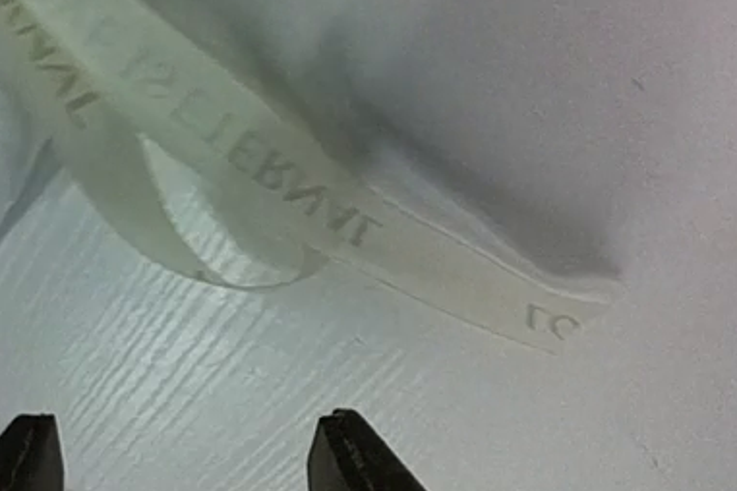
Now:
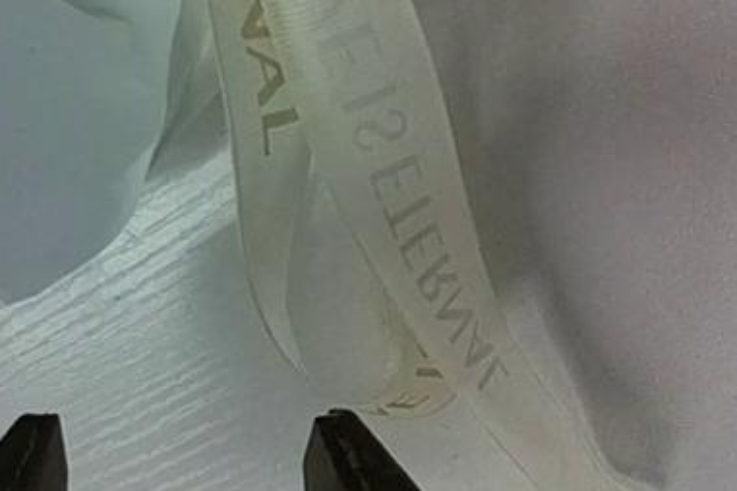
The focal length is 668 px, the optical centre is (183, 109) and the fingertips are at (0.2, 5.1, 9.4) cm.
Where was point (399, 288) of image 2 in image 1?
[239, 187]
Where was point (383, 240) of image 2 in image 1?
[207, 156]
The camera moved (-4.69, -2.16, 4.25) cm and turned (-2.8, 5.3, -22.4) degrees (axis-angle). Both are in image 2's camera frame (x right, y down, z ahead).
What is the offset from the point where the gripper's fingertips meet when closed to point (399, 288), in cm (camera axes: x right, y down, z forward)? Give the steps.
In image 1: (239, 187)
Lens distortion: large, but it has little effect on this depth
With the camera's turn undone = (239, 187) rotated by (2.8, -5.3, 22.4) degrees = (151, 158)
Parallax in x = 151 − 399 = -248 px
Pixels from centre = 151 − 183 = -32 px
Depth = (focal length × move right − pixels from centre × move ahead) / parallax = (668 × (-4.69) − (-32) × 4.25) / (-248) = (-3132.92 − (-136)) / (-248) = -2996.92 / (-248) = 12.1 cm
Right of the camera ≈ 4.2 cm
Down from the camera ≈ 3.5 cm
Offset = (right, down, depth) − fingertips = (4.2, 3.5, 12.1) − (0.2, 5.1, 9.4) = (4.0, -1.6, 2.7) cm
Would the fingertips close on that exact spot? no
